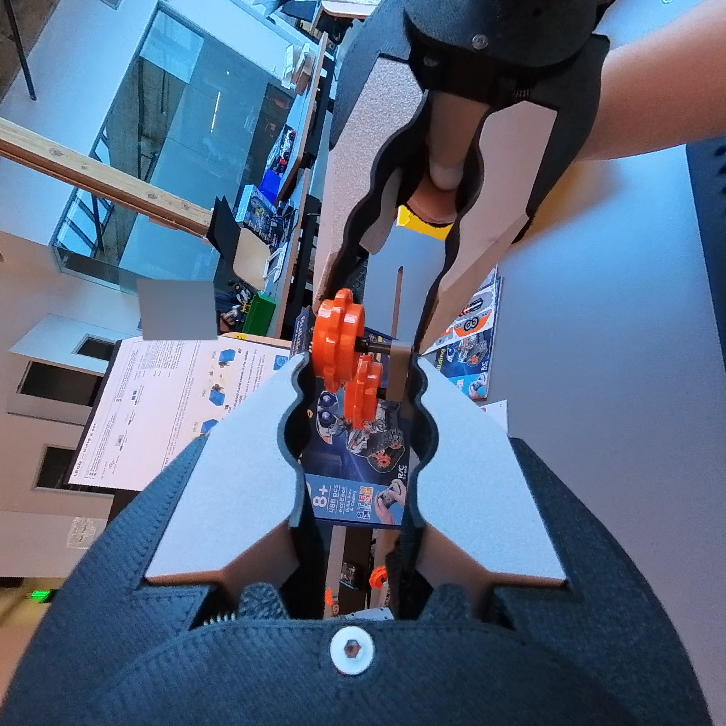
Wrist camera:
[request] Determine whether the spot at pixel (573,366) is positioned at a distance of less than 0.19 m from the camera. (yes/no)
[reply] no
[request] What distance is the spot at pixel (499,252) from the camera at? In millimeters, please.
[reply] 142 mm or so.
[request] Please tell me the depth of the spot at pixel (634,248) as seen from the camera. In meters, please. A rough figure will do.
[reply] 0.40 m.
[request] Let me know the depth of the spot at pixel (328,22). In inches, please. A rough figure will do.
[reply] I'd say 157 in.
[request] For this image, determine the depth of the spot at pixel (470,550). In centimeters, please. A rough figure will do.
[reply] That's 6 cm.
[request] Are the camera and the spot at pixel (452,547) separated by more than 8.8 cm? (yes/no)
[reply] no
